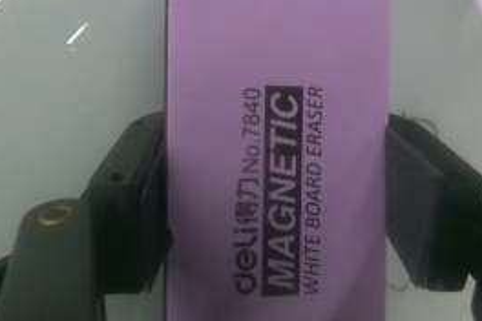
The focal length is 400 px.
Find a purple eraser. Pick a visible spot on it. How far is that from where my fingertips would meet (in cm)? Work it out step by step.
Where the fingertips would meet: pixel (265, 143), depth ≈ 11.4 cm
Purple eraser: pixel (278, 11), depth ≈ 8.4 cm
Ahead = object depth − fingertip depth = 8.4 − 11.4 = -3.0 cm
Right of the fingertips ≈ 0.0 cm
Down from the fingertips ≈ -3.0 cm
Total distance = √(ahead² + right² + down²) = √((-3.0)² + 0.0² + (-3.0)²) = 4.2 cm
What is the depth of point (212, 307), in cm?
7.8
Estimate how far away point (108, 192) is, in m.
0.069
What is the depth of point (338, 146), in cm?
8.6
